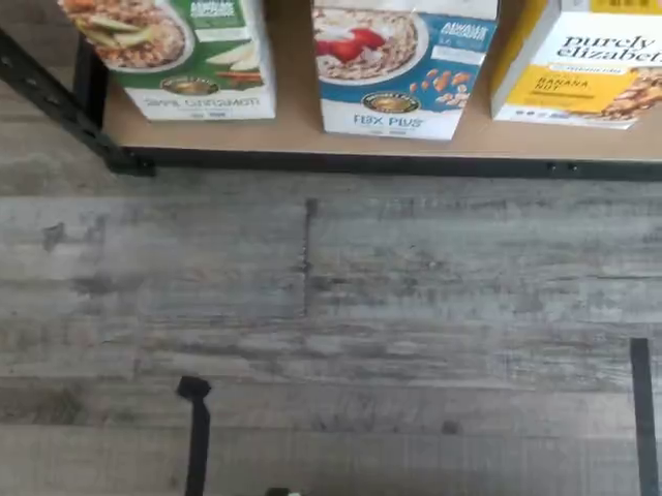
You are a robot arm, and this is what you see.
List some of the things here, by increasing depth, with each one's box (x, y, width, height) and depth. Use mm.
1. yellow and white box: [491, 0, 171, 129]; 474 mm
2. blue cereal box: [312, 0, 187, 141]; 479 mm
3. green cereal box: [58, 0, 217, 121]; 491 mm

